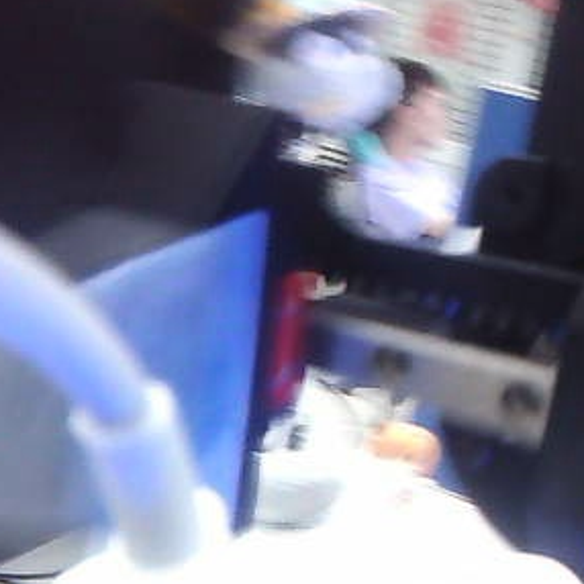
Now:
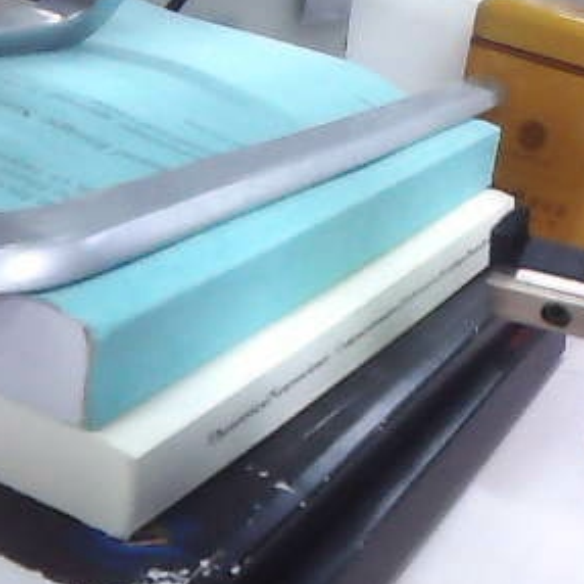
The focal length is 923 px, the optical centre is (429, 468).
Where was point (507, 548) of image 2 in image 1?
out of view
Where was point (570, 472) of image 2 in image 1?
out of view
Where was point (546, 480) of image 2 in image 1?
out of view
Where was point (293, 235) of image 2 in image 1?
out of view
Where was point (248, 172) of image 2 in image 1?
out of view
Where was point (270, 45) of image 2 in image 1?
out of view
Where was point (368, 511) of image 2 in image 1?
out of view
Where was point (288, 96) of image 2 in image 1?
out of view
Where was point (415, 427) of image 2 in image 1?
out of view
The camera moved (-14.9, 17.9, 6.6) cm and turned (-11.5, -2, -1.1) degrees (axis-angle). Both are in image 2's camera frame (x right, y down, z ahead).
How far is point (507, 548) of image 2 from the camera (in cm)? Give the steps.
In image 1: out of view, so can't triangulate
Depth by eye ≈ 30.7 cm
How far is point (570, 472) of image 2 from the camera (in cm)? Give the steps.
In image 1: out of view, so can't triangulate
Depth by eye ≈ 35.4 cm
